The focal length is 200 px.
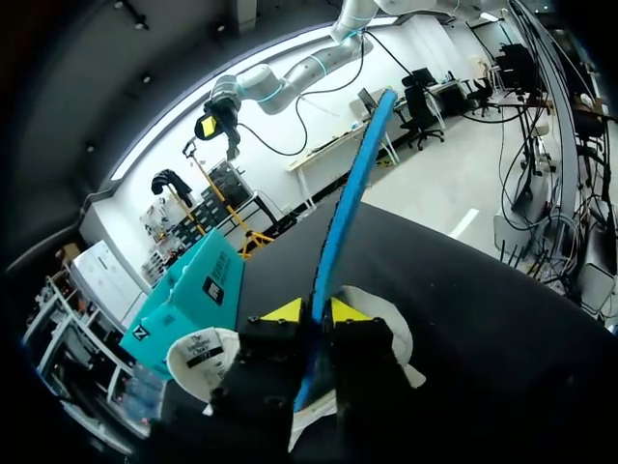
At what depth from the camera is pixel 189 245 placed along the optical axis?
2561mm

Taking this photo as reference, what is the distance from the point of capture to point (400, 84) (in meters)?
3.06

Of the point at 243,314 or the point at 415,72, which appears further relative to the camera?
the point at 415,72

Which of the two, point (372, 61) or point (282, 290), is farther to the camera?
point (372, 61)

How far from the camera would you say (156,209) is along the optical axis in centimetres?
264.6

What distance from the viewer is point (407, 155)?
2825 mm

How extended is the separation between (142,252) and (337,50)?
12.995 feet

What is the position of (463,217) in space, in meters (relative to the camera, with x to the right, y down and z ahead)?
(1.074, -0.054, 1.207)

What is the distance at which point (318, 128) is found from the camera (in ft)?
9.73

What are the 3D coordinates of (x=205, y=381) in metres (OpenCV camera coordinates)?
(-0.096, 0.135, 0.116)

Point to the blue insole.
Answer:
(350,193)

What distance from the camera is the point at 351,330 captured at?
78 millimetres

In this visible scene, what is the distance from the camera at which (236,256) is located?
627 millimetres

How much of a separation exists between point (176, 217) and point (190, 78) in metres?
2.20

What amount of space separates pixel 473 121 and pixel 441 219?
2.74 metres

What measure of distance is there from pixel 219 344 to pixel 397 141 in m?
3.86

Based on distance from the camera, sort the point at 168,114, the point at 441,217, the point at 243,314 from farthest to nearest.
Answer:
the point at 168,114 > the point at 441,217 > the point at 243,314

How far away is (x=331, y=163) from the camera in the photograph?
319.3cm
